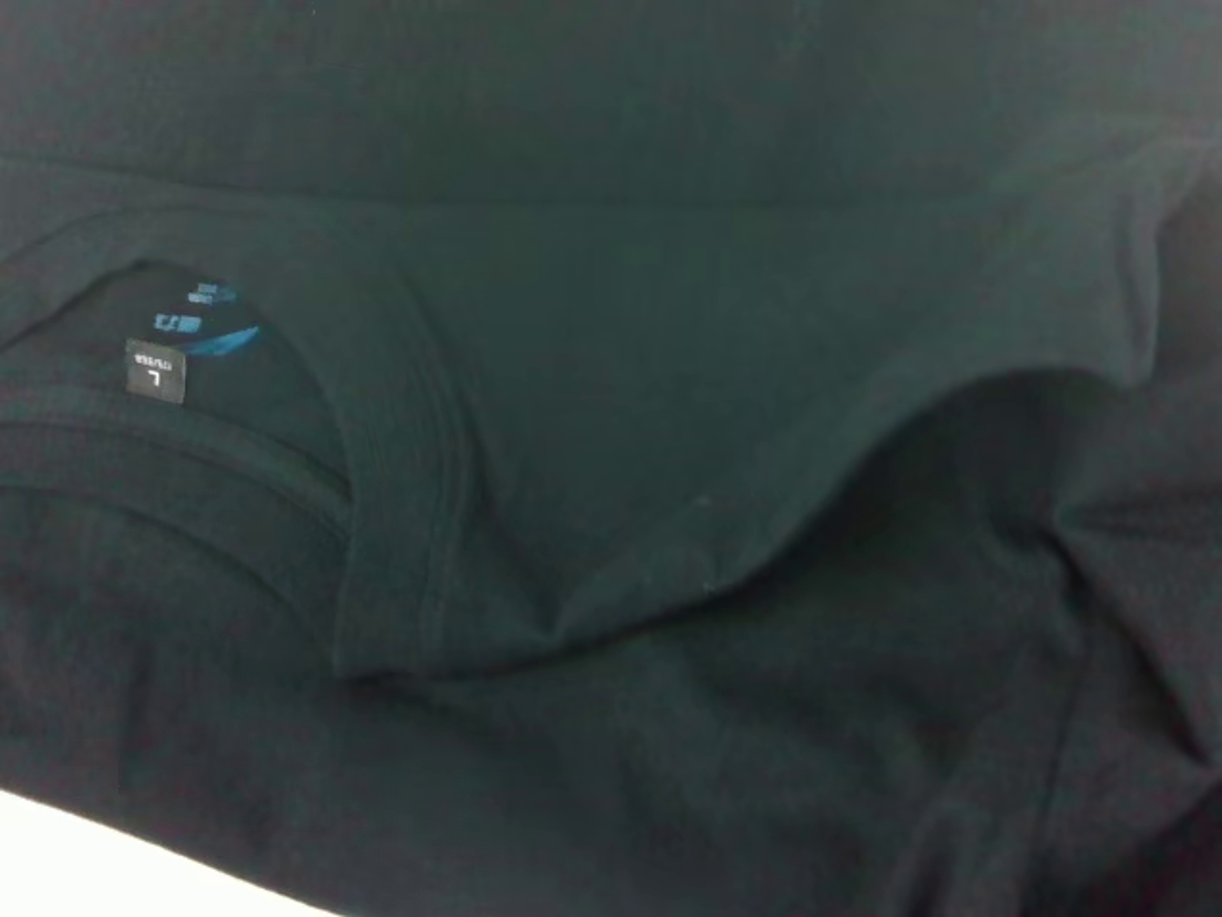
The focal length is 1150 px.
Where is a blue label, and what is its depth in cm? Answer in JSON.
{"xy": [228, 344], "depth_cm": 30.3}
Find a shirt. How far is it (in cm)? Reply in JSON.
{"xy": [804, 344], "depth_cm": 25.2}
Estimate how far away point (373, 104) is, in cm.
32.2
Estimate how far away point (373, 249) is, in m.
0.301
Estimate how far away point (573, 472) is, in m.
0.259
